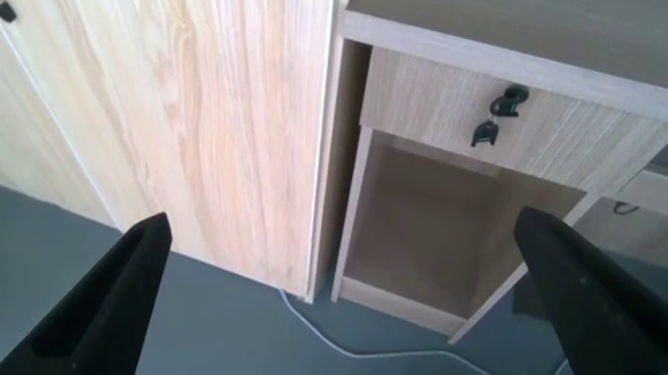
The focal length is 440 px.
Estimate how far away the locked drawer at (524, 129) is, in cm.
41.9
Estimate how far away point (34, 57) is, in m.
0.578
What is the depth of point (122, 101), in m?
0.590
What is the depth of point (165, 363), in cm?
91.5
